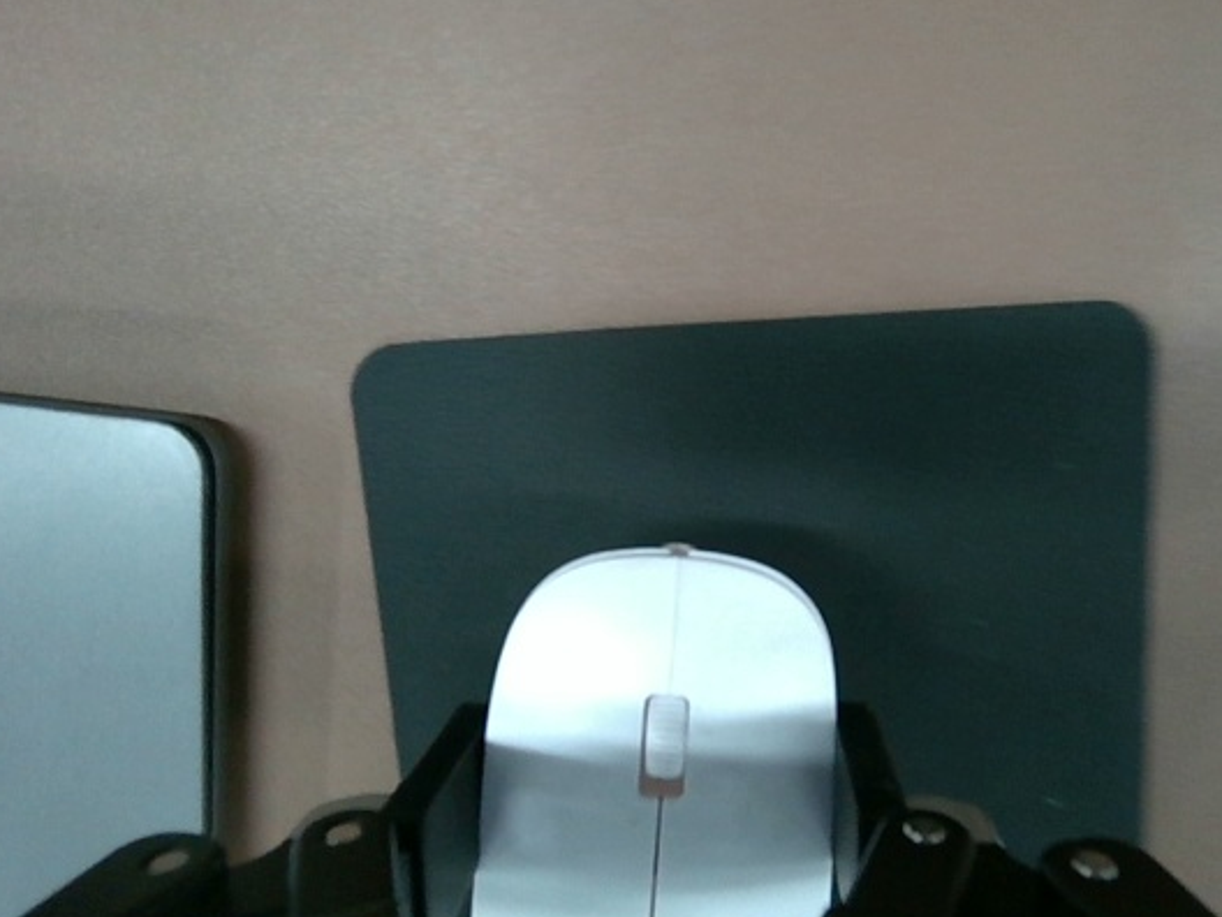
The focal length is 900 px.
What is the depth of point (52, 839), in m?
0.188
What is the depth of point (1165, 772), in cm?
18.7
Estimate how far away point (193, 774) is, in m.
0.185
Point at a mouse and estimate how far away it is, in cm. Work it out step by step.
Position in the image: (660, 725)
Edges: (484, 765), (834, 765)
Apparent size = 834 - 484 = 350 px
Real size ≈ 5.5 cm
Distance = focal length · real size / apparent size = 900 · 5.5 / 350 = 14.1 cm
